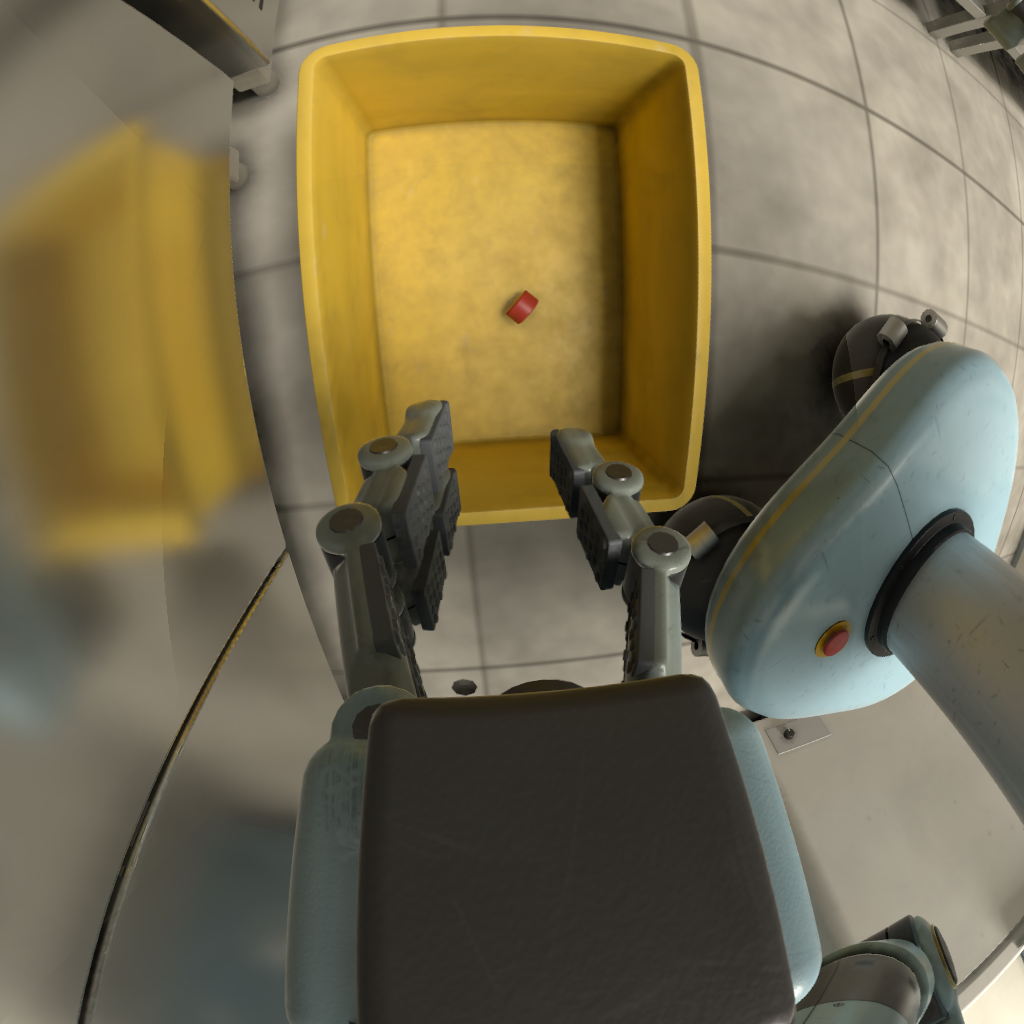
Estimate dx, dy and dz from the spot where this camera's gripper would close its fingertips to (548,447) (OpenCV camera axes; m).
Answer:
(0.043, -0.056, 0.337)

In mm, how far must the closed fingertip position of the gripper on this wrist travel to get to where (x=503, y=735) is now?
117

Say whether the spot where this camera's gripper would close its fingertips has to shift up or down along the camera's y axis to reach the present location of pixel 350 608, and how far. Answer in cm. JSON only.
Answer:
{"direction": "down", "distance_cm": 3.2}

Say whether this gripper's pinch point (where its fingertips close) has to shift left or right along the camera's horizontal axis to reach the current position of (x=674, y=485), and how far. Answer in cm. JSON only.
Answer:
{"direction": "right", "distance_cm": 14.5}

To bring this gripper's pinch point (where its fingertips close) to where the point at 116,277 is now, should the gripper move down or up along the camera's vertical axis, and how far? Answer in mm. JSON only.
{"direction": "up", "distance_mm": 112}

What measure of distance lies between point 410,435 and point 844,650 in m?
0.491

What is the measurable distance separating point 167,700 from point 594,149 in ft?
1.984

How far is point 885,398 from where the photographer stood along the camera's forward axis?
0.300 m

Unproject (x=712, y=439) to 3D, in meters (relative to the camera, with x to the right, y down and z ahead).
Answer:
(0.259, -0.094, 0.532)

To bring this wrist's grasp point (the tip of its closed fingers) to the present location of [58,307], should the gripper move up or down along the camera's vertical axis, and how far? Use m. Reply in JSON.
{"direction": "up", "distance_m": 0.080}

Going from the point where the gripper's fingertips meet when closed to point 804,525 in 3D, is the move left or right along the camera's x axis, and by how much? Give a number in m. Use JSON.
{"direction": "right", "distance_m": 0.248}

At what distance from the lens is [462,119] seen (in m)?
0.335

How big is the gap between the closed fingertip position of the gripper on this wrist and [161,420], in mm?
222

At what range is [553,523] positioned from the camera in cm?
56.8

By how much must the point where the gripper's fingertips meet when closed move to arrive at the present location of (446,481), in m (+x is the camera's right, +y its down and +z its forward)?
(-0.019, 0.004, 0.001)

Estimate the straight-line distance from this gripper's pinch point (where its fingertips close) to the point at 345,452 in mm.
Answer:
232

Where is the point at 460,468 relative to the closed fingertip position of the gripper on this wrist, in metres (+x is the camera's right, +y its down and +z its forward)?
(-0.048, -0.028, 0.291)

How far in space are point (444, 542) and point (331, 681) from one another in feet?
1.355

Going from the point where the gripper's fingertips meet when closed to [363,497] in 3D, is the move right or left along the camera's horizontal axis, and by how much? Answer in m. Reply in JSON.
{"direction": "left", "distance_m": 0.032}

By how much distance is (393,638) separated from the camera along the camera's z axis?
0.228 feet
